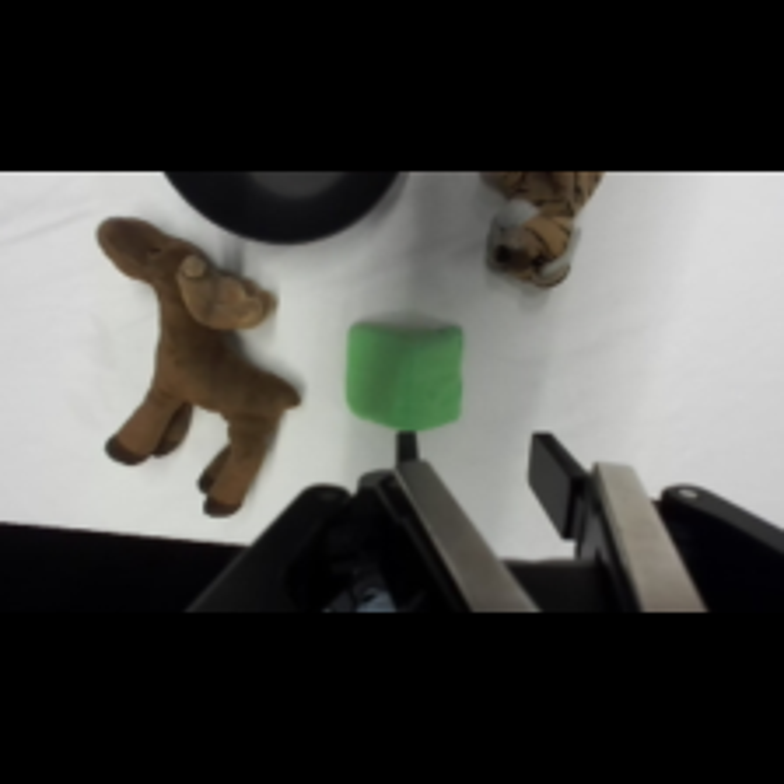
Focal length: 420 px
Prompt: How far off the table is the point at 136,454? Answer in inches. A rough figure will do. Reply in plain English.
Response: Measured up from the table, the point at 136,454 is at 2 in.

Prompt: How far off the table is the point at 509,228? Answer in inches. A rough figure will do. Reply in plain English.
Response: Measured up from the table, the point at 509,228 is at 2 in.

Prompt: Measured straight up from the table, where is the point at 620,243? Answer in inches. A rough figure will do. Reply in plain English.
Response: The point at 620,243 is 0 in above the table.

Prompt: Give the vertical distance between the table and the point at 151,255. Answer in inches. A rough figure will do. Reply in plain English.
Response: Relative to the table, the height of the point at 151,255 is 2 in.

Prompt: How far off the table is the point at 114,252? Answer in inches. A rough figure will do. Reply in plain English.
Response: Measured up from the table, the point at 114,252 is at 2 in.

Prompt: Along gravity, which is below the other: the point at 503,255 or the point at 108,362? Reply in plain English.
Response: The one that's lower is the point at 108,362.

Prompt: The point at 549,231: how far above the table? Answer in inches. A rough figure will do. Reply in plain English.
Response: Measured up from the table, the point at 549,231 is at 2 in.

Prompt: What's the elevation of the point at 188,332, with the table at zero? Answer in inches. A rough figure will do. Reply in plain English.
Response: The point at 188,332 is 2 in above the table.

